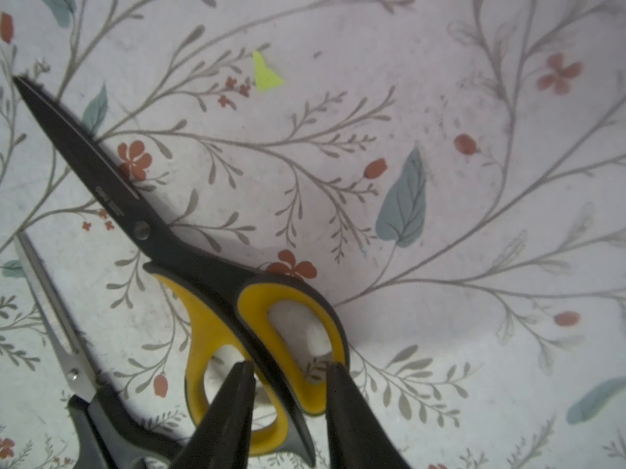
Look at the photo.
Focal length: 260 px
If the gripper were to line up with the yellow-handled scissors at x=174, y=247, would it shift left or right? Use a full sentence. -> With the gripper as reference, the yellow-handled scissors at x=174, y=247 sits to the left.
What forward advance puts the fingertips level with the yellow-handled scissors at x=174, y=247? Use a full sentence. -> The along-axis distance from the fingertips to the yellow-handled scissors at x=174, y=247 works out to 2.8 cm.
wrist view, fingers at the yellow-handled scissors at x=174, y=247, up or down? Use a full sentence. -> In the camera picture, the vertical way to aim at the yellow-handled scissors at x=174, y=247 is up.
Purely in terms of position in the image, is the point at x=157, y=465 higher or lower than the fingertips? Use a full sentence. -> In the image, the point at x=157, y=465 appears lower than the fingertips.
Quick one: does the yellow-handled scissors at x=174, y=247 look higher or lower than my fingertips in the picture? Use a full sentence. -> In the picture, the yellow-handled scissors at x=174, y=247 appears higher than the fingertips.
